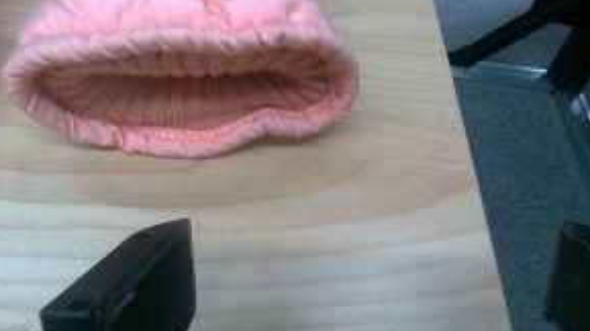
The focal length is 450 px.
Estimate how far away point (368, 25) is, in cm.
21.1
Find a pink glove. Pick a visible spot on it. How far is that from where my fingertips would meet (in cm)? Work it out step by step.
Where the fingertips would meet: at (361, 250), depth ≈ 11.2 cm
Pink glove: at (166, 66), depth ≈ 12.5 cm
Ahead = object depth - fingertip depth = 12.5 - 11.2 = 1.3 cm
Right of the fingertips ≈ -5.4 cm
Down from the fingertips ≈ -5.1 cm
Total distance = √(ahead² + right² + down²) = √(1.3² + (-5.4)² + (-5.1)²) = 7.5 cm
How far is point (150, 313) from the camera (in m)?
0.076
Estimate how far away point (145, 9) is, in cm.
11.9
